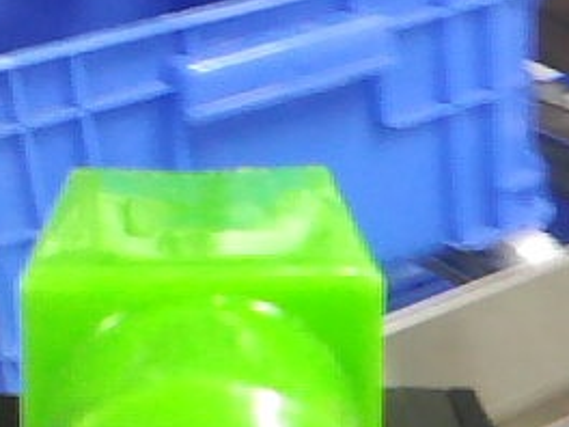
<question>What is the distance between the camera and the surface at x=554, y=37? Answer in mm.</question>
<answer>808 millimetres from the camera.</answer>
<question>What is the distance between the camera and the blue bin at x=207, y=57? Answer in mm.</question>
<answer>447 millimetres from the camera.</answer>
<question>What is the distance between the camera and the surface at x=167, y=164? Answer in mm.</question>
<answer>472 millimetres from the camera.</answer>
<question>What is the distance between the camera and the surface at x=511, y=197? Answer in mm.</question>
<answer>572 millimetres from the camera.</answer>
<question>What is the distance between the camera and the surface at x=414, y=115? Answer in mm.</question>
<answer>519 millimetres from the camera.</answer>
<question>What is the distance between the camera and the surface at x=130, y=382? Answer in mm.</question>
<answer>83 millimetres from the camera.</answer>
